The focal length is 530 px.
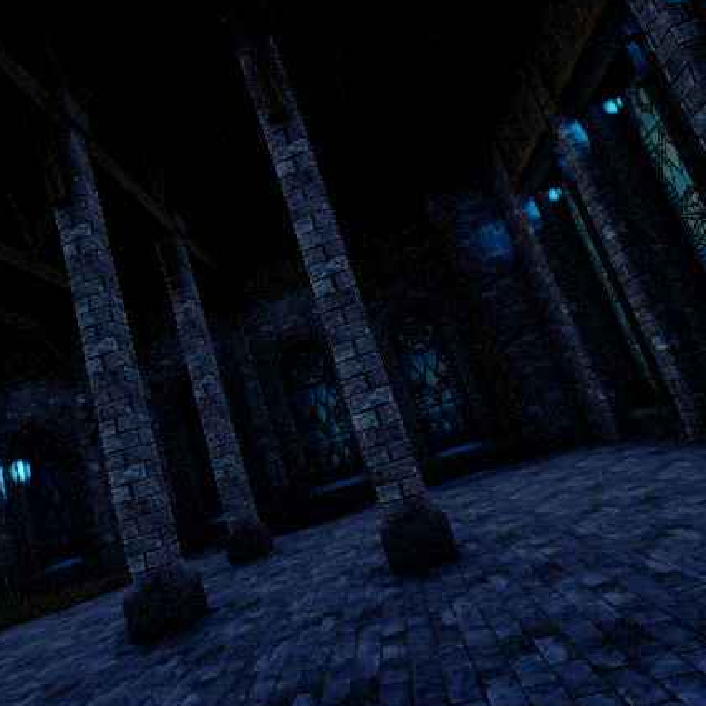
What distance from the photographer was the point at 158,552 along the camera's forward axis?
232 inches

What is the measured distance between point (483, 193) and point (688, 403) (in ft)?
25.2

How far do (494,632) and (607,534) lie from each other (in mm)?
2103

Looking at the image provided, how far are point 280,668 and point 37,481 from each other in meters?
13.6

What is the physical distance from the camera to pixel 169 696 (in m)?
3.87

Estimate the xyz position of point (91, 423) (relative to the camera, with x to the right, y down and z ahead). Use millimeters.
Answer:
(-7409, 1985, 14085)

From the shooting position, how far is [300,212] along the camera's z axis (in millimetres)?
6448

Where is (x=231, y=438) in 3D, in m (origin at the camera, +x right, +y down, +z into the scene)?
(-2.44, 1.67, 10.15)

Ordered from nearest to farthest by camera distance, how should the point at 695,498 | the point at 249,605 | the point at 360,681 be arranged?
the point at 360,681 → the point at 695,498 → the point at 249,605

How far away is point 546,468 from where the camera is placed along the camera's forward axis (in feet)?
35.5

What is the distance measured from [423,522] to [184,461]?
31.3ft

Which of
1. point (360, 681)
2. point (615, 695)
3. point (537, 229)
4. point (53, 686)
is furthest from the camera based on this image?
point (537, 229)

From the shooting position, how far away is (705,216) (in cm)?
787

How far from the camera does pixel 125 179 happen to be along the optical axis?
28.3 feet

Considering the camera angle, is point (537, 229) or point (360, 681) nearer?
point (360, 681)

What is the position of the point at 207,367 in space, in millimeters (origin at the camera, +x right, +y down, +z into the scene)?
(-2959, 280, 10324)

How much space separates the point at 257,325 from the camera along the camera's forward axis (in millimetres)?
14235

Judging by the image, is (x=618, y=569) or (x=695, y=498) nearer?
(x=618, y=569)

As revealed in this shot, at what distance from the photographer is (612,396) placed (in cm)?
1177

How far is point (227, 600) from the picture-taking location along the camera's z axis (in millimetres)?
6662

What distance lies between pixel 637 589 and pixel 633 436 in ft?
28.6

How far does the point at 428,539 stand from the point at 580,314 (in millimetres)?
8028

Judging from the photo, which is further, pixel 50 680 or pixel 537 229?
pixel 537 229
